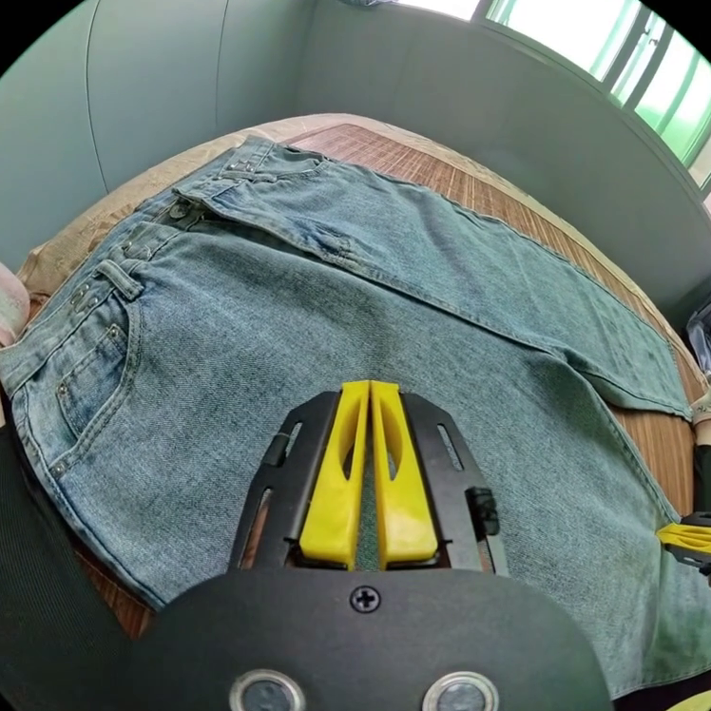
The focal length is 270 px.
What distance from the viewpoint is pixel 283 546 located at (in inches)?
2.17

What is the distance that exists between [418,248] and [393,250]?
0.124ft

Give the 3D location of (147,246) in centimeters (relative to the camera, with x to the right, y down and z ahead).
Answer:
(-18.1, -10.1, 18.6)

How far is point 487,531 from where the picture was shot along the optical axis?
2.26 inches

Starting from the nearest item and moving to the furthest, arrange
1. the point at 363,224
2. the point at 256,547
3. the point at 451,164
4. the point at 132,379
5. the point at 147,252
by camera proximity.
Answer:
the point at 256,547
the point at 132,379
the point at 147,252
the point at 363,224
the point at 451,164

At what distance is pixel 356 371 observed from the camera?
0.581 feet

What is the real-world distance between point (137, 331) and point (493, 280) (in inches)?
13.77

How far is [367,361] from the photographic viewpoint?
0.182 m

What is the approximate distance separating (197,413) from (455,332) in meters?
0.201

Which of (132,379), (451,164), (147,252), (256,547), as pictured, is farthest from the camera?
(451,164)

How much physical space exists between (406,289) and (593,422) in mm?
229

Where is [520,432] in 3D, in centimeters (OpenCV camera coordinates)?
(12.9, 5.8, 18.0)

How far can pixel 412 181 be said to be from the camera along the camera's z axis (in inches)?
16.89

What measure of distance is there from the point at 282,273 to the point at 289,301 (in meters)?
0.028

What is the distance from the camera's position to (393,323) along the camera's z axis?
0.669 feet

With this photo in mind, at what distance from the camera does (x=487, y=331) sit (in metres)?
0.227

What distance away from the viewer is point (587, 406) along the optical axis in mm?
199

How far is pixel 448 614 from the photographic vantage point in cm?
3.5

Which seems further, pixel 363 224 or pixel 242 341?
pixel 363 224

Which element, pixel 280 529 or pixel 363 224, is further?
pixel 363 224

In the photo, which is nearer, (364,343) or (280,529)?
(280,529)

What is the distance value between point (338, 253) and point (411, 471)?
0.657 ft

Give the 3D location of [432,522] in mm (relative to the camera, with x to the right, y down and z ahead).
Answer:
(21, 45, 61)
